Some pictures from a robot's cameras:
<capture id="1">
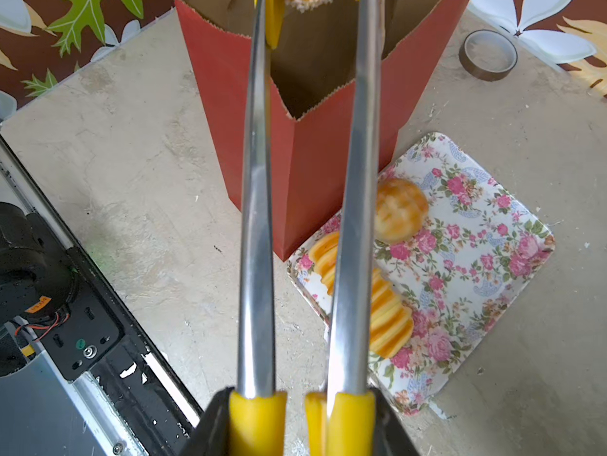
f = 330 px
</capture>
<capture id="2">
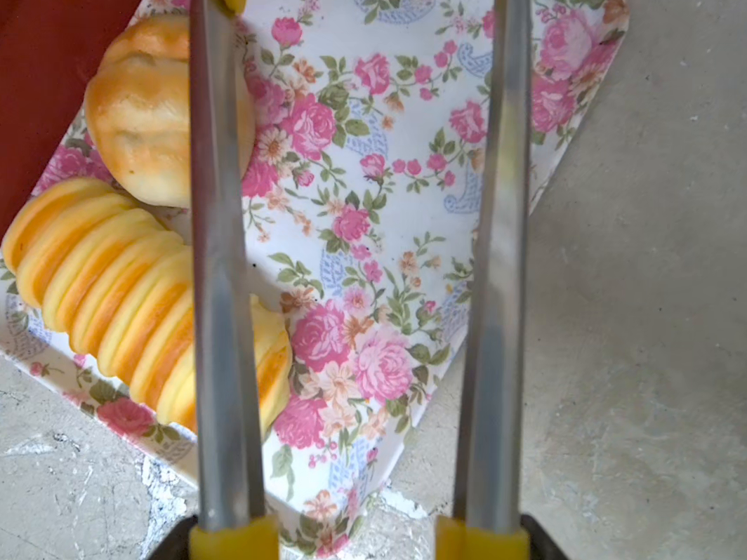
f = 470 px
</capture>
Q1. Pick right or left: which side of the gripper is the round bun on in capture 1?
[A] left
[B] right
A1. B

